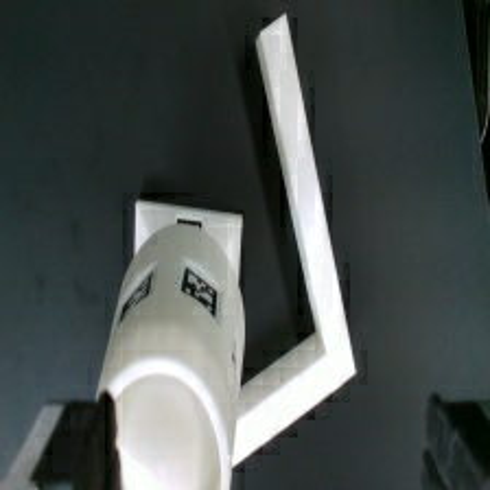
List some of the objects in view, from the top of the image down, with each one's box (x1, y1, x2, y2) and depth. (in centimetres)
white L-shaped bar: [234, 15, 357, 466]; 28.1 cm
white rectangular base: [133, 201, 243, 278]; 27.7 cm
white cylindrical tube: [98, 225, 245, 490]; 14.3 cm

